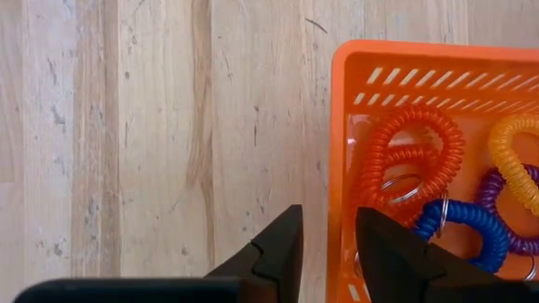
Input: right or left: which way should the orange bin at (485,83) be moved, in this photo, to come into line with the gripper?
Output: left
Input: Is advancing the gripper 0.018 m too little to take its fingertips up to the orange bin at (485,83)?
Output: yep
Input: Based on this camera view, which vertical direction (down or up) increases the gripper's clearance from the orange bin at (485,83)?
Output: down
